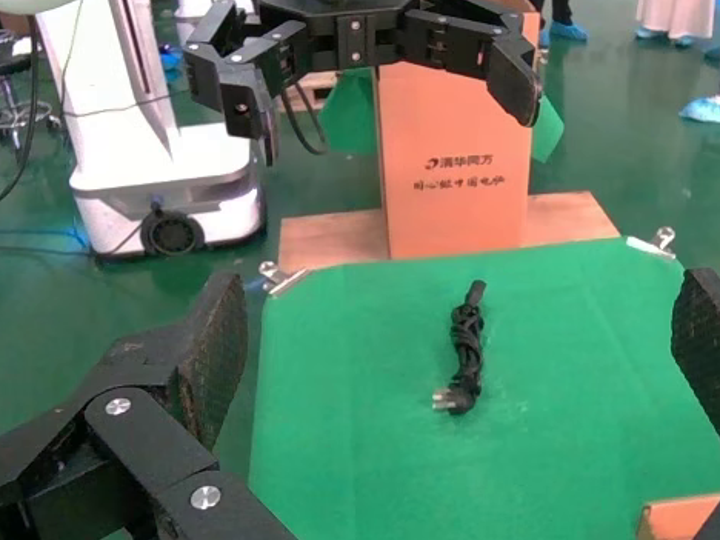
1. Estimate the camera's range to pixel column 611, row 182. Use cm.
about 234.5 cm
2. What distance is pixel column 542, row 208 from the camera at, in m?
about 2.178 m
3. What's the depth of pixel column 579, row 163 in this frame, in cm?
about 246.5 cm
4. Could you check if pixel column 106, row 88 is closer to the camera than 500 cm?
yes
